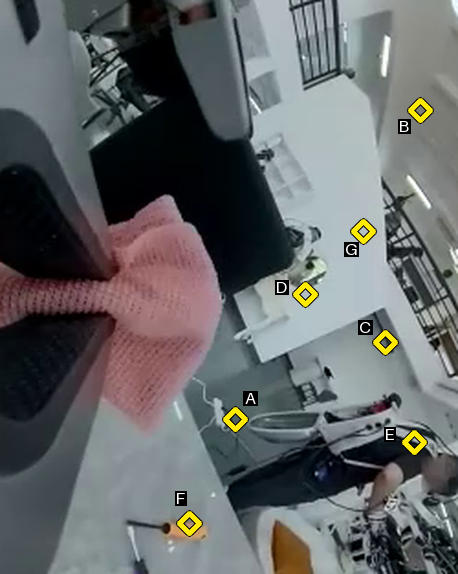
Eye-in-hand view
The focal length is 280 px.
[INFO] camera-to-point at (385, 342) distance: 17.3 ft
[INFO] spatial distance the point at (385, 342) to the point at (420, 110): 19.1 ft
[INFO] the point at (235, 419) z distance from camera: 8.0 ft
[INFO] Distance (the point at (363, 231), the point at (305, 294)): 4.1 ft
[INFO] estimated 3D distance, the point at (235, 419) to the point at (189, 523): 7.4 ft
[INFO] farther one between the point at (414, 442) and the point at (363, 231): The point at (363, 231)
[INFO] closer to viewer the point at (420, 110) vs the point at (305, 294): The point at (305, 294)
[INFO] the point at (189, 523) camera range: 1.2 ft
